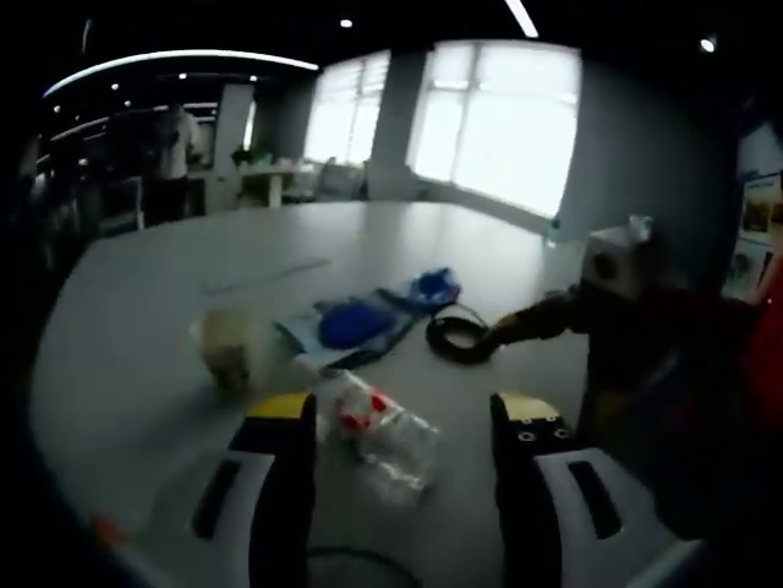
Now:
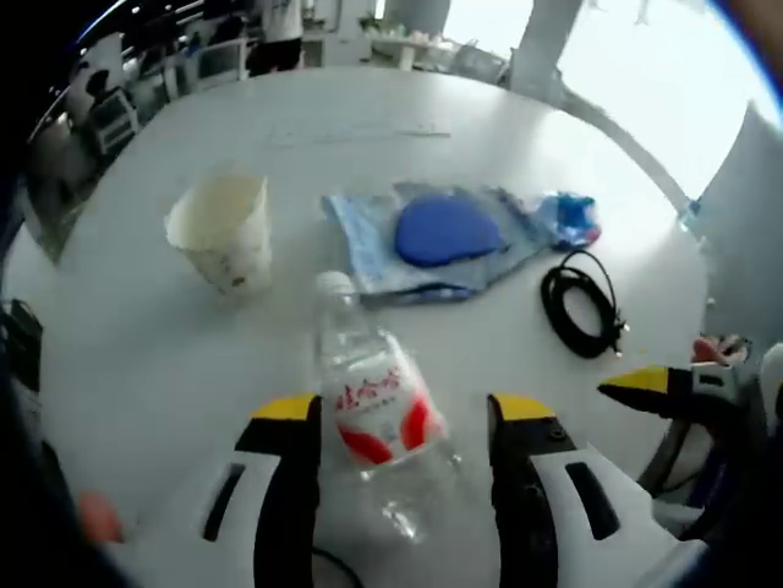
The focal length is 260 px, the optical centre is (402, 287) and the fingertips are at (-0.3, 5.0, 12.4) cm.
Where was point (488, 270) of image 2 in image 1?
[387, 336]
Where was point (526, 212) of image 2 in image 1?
[400, 296]
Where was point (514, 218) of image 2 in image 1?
[394, 302]
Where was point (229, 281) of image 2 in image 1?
[238, 375]
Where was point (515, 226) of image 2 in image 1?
[396, 306]
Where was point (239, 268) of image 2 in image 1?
[246, 366]
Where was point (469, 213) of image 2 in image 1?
[365, 309]
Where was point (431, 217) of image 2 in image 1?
[343, 317]
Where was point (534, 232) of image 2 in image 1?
[409, 306]
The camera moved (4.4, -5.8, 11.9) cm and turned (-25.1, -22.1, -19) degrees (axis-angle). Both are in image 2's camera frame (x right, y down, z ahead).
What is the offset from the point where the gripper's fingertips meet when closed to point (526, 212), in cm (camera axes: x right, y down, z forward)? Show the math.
Same point in image 1: (400, 296)
Lens distortion: too large to triangulate
Depth by eye ~ 26.5 cm
Right of the camera ~ 14.2 cm
Down from the camera ~ -8.6 cm
Offset = (right, down, depth) - fingertips = (14.2, -8.6, 26.5) - (-0.3, 5.0, 12.4) = (14.5, -13.6, 14.1) cm
Is that point where the fingertips would close? no
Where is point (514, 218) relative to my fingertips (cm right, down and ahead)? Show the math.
Same point in image 1: (394, 302)
Lens distortion: too large to triangulate
Depth by eye ~ 26.5 cm
Right of the camera ~ 12.6 cm
Down from the camera ~ -7.7 cm
Offset = (right, down, depth) - fingertips = (12.6, -7.7, 26.5) - (-0.3, 5.0, 12.4) = (12.9, -12.7, 14.1) cm
Is that point where the fingertips would close? no
